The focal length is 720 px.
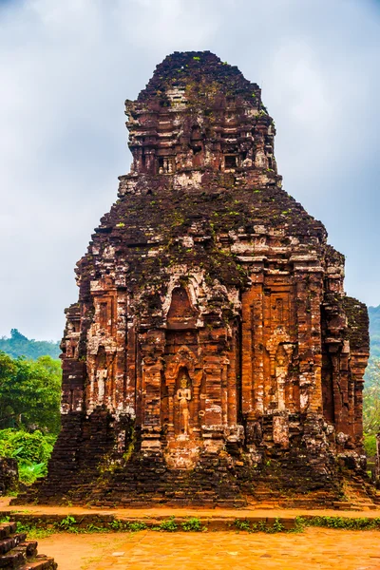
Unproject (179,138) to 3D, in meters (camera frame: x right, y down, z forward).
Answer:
(-0.36, -4.83, 23.77)

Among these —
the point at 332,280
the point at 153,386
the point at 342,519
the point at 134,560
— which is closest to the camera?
the point at 134,560

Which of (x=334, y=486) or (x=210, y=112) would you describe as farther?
(x=210, y=112)

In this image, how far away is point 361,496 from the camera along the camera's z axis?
19234 mm

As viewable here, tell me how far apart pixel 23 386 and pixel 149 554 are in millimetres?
32721

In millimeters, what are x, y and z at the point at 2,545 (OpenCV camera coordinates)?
(-2412, 3352, 9281)

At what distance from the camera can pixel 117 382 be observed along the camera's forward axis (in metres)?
20.1

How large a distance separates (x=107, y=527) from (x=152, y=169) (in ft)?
40.9

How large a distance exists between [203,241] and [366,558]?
405 inches

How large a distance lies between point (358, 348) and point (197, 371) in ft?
24.5

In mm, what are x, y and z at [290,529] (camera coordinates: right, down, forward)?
(2060, 5028, 14844)

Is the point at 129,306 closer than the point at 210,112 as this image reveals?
Yes

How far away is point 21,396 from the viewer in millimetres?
43906

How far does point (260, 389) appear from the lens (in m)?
19.8

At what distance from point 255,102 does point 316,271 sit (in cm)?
687

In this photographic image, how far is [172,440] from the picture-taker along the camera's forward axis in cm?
1827

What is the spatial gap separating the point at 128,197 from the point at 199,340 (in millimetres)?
6491

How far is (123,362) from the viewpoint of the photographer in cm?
2012

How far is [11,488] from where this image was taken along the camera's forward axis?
25.4 metres

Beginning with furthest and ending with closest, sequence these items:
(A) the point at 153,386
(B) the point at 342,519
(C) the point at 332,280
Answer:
1. (C) the point at 332,280
2. (A) the point at 153,386
3. (B) the point at 342,519

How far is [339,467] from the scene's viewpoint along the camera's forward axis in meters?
20.2

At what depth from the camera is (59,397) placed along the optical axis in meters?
44.5
